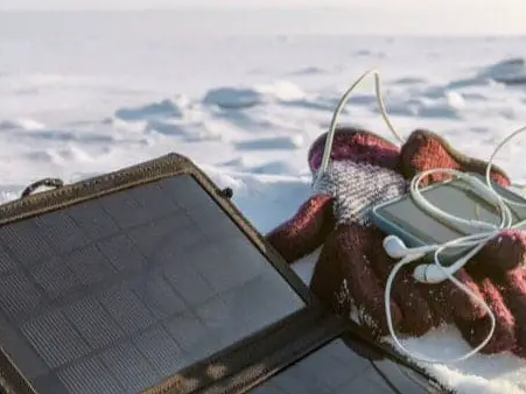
- How far away from the viewer does the tangled white wire @ (443, 216) sit, in cm? No need to be exact. Just the number.
= 65
- How far away from the viewer does the knit glove @ (363, 243) sit, in cm? No need to be exact. Just the number.
= 64
- How far away from the viewer does the white earphone cable @ (338, 114) sit, in cm? No need to be exact. Just the number.
= 69
- How far away from the viewer does the power bank @ (451, 204) sit, in cm? No need to be exact. Just the number.
= 68
- How far away from the viewer does pixel (346, 344) sit, in cm? No need to be exact. Just the number.
= 59
- How far away from the viewer does pixel (29, 323) sit, in cm? No need to be exact. Just the number.
= 52
